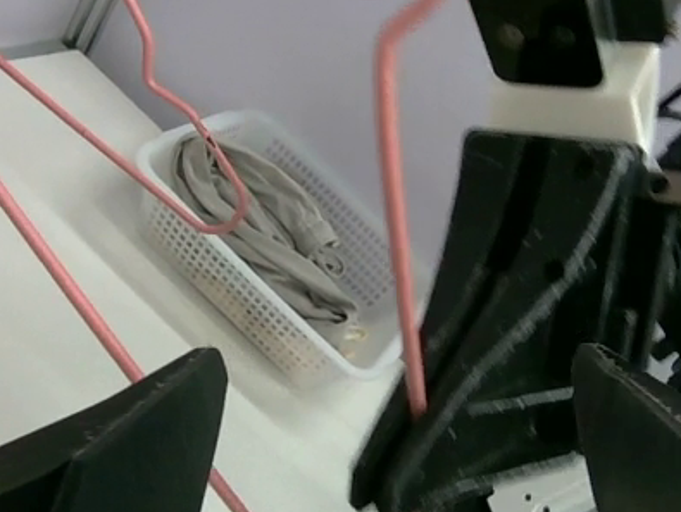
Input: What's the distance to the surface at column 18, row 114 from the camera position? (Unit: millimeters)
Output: It's roughly 793mm from the lens.
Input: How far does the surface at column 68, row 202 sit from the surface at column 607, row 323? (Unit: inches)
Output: roughly 26.4in
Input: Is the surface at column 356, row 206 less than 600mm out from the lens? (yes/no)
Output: no
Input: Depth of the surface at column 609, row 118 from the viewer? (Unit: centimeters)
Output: 21.2cm from the camera.
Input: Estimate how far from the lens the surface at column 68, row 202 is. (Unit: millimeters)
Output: I'd estimate 753mm.
